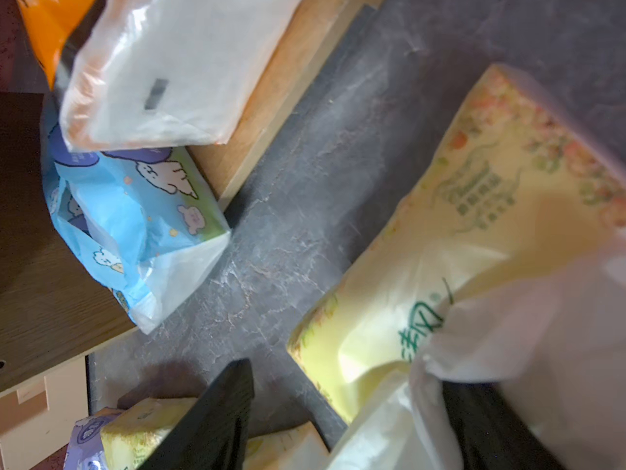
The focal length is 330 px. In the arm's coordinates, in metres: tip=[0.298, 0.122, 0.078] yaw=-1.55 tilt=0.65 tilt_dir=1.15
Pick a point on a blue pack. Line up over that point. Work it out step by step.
Blue pack: pixel (131, 186)
Going straight down, the gripper lands at: (370, 353)
Error right in the image: about -0.130 m
Error up in the image: about 0.040 m
Image right, in the arm's axes = (cos(yaw), sin(yaw)) = (cos(-1.55), sin(-1.55)) = (0.021, -1.000)
Image up, in the arm's axes = (-sin(yaw), cos(yaw)) = (1.000, 0.021)
Move = error right * image right + error up * image up = -0.130 * (0.021, -1.000) + 0.040 * (1.000, 0.021) = (0.037, 0.131) m
Goal = tip + move = (0.298, 0.122) + (0.037, 0.131) = (0.335, 0.253) m
Length of the move = sqrt(0.037^2 + 0.131^2) = 0.136 m
Lined up before moving (within 0.02 m)? 0.136 >= 0.02, so no
